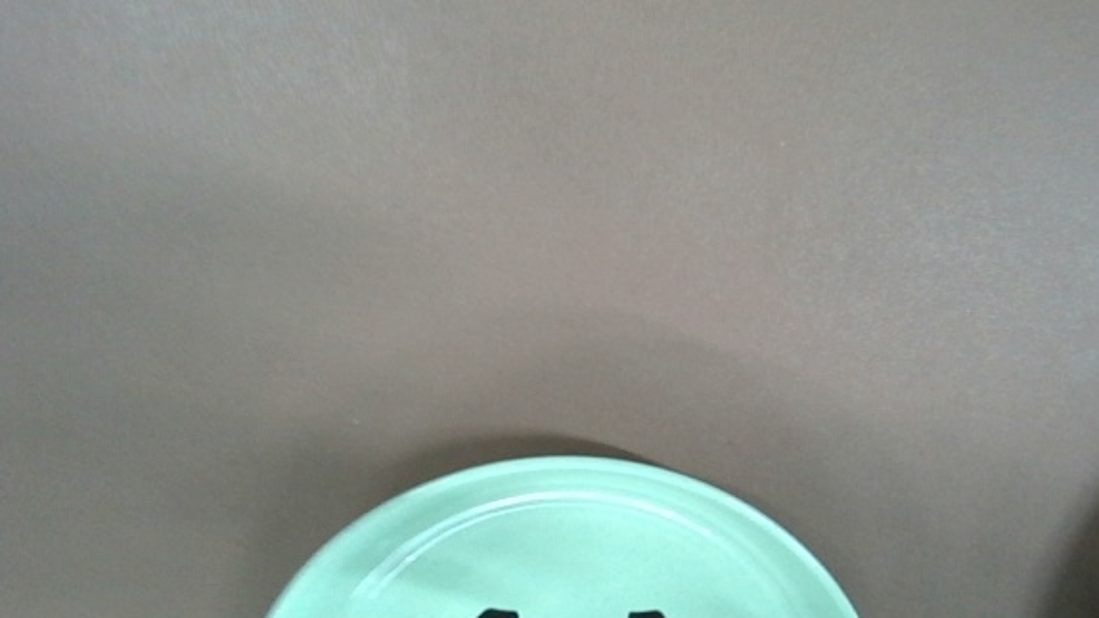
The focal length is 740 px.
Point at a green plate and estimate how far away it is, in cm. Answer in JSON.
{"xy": [577, 544], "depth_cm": 23.2}
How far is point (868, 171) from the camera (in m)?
0.220
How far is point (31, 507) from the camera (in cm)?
22.9
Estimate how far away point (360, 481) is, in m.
0.231
